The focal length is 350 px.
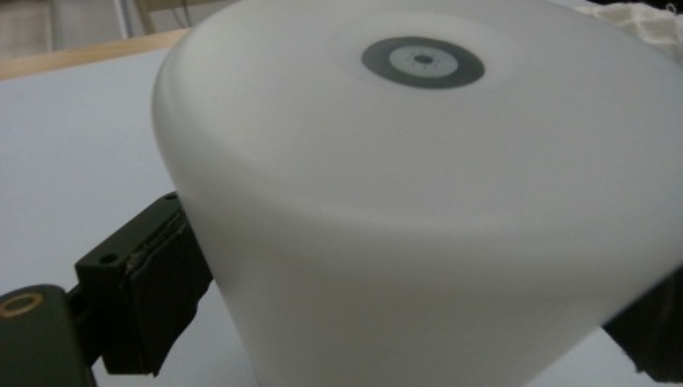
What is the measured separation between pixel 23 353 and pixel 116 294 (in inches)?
0.58

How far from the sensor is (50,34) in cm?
179.8

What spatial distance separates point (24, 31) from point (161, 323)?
8.308 ft

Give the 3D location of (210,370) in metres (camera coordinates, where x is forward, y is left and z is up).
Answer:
(0.133, 0.050, -0.068)

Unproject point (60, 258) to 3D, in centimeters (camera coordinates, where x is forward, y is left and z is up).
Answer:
(16.6, 13.5, -3.1)

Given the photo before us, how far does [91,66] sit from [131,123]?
10.9 centimetres

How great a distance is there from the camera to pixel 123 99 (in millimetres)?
263

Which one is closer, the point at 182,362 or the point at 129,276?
the point at 129,276

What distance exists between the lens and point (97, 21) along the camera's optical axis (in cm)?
192.7

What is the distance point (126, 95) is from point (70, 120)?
42 mm

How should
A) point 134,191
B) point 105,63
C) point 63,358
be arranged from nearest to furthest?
1. point 63,358
2. point 134,191
3. point 105,63

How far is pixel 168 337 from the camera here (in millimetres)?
75

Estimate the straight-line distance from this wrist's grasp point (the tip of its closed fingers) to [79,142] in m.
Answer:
0.217

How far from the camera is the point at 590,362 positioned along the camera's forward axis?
138 millimetres

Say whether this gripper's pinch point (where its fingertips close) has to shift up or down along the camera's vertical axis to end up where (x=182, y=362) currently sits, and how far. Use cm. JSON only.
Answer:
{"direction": "down", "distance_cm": 5.8}

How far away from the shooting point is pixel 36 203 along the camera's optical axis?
0.190 meters

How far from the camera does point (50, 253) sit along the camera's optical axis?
16.8 centimetres

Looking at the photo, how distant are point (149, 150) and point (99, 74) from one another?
125mm

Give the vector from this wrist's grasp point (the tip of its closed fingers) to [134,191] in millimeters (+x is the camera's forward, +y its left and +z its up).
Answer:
(84, 127, 9)

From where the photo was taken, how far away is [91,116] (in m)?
0.247

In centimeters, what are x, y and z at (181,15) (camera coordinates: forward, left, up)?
(132.6, 61.2, 68.2)

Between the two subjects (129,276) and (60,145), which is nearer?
(129,276)

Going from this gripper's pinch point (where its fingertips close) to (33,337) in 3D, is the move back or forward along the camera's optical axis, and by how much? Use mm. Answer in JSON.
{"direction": "back", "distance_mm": 60}

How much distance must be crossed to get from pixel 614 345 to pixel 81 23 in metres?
2.556

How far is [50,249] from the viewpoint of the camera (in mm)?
170

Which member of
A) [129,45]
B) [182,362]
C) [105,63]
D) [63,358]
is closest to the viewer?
[63,358]

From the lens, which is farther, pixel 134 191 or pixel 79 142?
pixel 79 142
